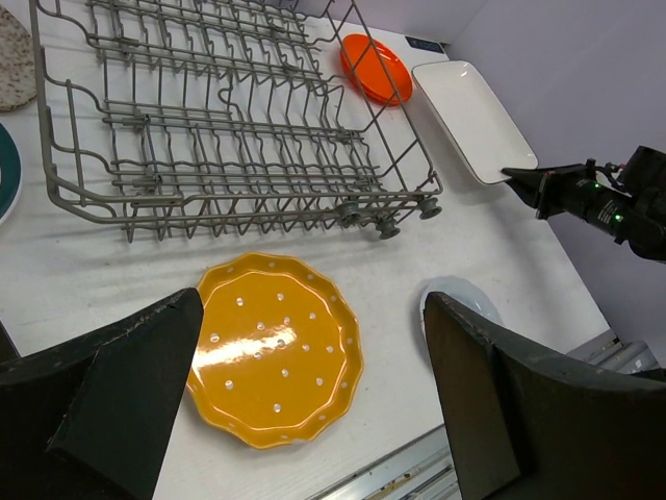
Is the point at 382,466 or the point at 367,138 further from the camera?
the point at 367,138

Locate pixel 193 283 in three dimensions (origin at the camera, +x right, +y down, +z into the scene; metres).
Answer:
(-0.135, 0.031, 0.417)

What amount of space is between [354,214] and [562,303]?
46.8 cm

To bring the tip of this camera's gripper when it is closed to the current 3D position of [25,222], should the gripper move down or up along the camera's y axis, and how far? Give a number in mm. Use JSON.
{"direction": "up", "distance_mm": 45}

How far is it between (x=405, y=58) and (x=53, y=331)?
2.533 ft

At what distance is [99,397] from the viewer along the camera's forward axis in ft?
0.277

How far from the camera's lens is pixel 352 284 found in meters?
0.509

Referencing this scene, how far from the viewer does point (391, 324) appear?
51.0 cm

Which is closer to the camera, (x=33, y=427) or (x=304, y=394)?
(x=33, y=427)

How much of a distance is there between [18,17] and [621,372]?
0.989 meters

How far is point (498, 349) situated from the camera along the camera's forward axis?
8.8 centimetres

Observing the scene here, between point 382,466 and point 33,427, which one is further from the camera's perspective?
point 382,466

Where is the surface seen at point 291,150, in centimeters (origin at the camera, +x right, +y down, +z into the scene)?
(-4.6, -14.1, 55.9)

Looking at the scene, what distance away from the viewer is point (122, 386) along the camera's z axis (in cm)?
9.4

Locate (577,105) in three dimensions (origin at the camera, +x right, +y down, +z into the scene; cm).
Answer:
(47.3, -27.8, 75.8)

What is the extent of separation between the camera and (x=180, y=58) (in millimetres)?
525

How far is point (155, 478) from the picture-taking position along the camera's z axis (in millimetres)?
113

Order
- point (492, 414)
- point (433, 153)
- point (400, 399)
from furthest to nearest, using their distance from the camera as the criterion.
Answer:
point (433, 153) > point (400, 399) > point (492, 414)

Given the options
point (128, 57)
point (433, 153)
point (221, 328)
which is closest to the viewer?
point (221, 328)

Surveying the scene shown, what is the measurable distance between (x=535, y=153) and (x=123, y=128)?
763 mm

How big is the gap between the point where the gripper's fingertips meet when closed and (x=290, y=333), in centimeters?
29.4

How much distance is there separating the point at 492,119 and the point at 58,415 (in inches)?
32.77

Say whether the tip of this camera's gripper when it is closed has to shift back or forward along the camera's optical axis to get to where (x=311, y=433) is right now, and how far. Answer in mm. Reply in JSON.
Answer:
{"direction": "forward", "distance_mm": 238}

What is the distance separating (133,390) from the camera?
99 millimetres

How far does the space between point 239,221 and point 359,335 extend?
7.39 inches

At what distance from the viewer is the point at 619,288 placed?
0.749 m

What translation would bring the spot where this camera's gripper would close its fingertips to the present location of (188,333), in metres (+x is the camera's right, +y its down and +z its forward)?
(-0.041, 0.010, -0.012)
